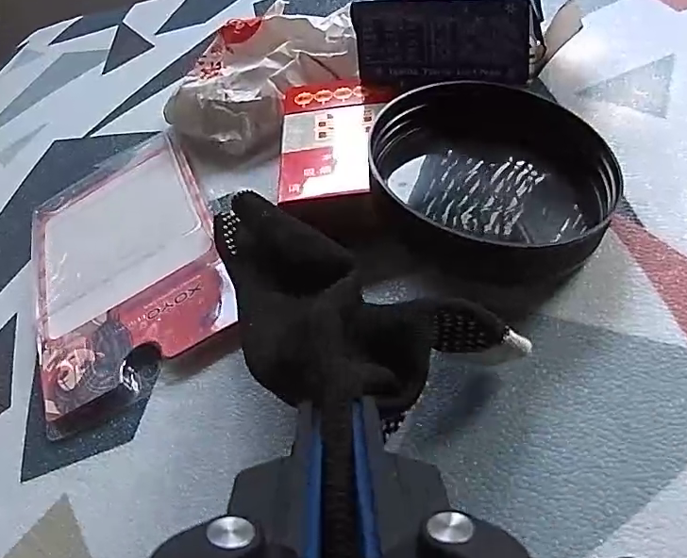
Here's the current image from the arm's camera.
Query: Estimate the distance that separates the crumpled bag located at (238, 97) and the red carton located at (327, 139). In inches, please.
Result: 3.1 in
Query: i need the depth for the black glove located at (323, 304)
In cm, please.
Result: 16.1 cm
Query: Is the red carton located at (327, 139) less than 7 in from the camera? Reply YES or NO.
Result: NO
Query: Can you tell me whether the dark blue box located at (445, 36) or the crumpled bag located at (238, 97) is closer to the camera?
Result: the dark blue box
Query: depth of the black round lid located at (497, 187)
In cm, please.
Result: 21.3 cm
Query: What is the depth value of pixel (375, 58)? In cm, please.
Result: 25.8 cm
